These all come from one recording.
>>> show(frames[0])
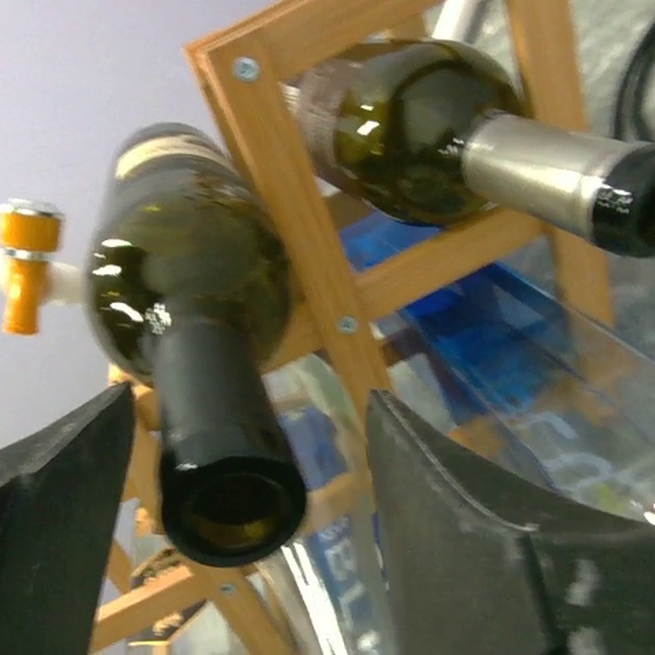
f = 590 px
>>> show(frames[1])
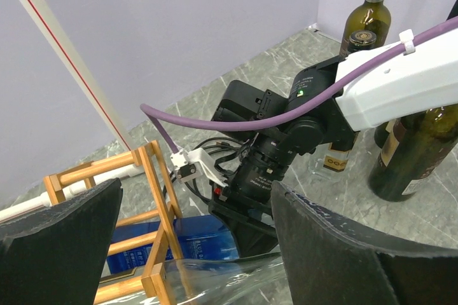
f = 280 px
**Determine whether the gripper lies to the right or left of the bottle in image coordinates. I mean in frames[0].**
Right.

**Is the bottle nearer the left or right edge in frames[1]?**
Right.

